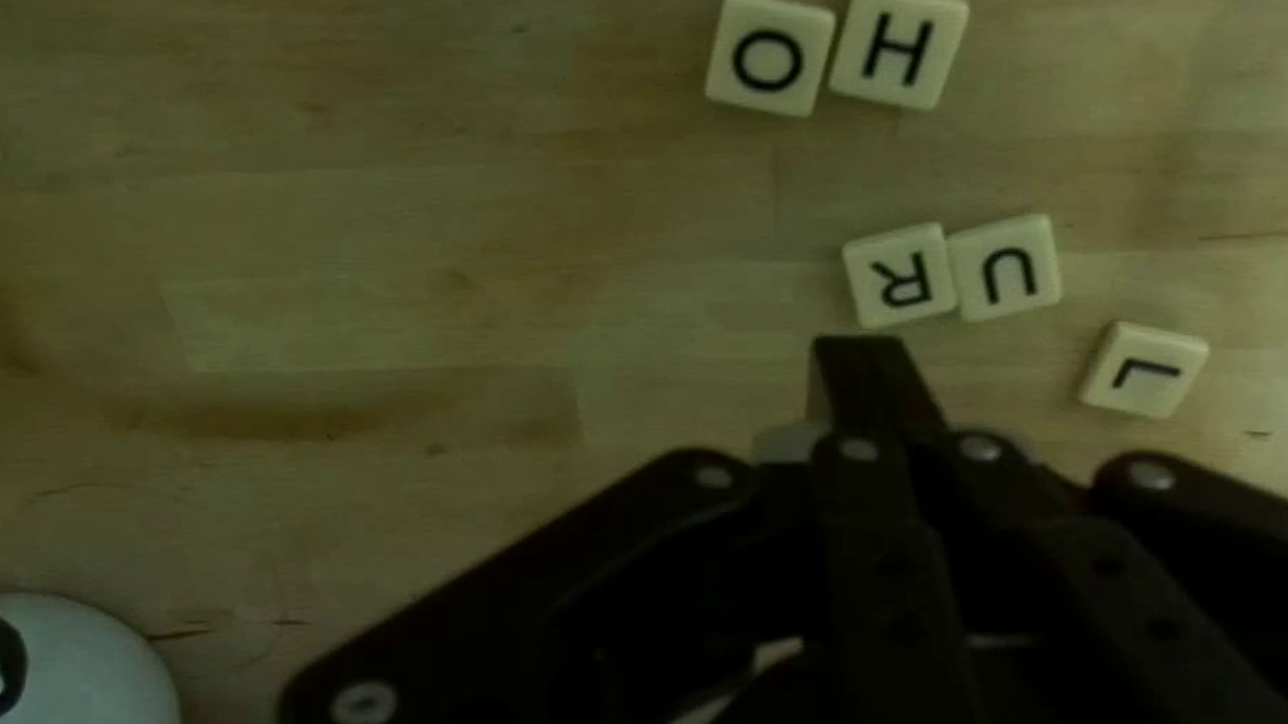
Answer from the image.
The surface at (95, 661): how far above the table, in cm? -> approx. 1.6 cm
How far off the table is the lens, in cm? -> approx. 17.3 cm
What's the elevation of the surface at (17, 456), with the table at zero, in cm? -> approx. 0.0 cm
